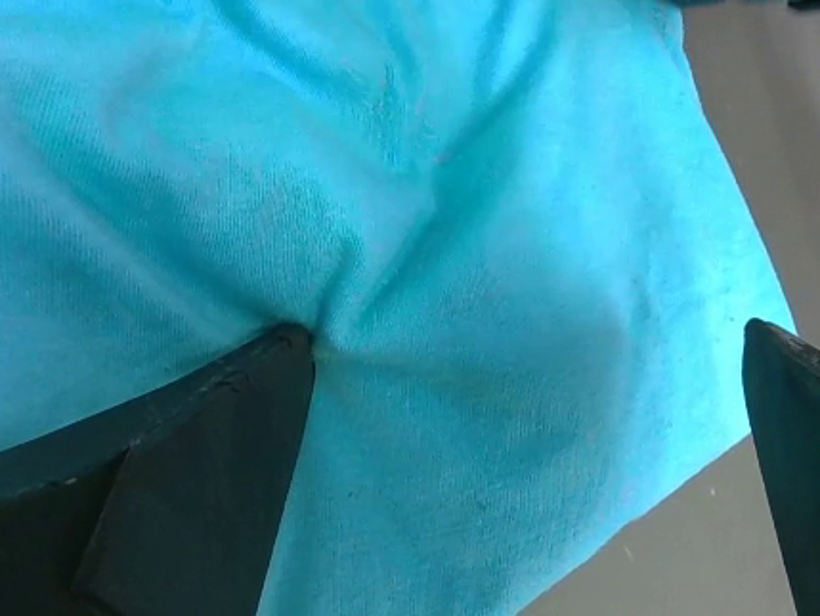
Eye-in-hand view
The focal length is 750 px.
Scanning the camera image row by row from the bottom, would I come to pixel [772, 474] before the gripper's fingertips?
Yes
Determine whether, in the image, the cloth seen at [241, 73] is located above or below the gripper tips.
Above
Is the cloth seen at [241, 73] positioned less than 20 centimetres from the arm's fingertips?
Yes
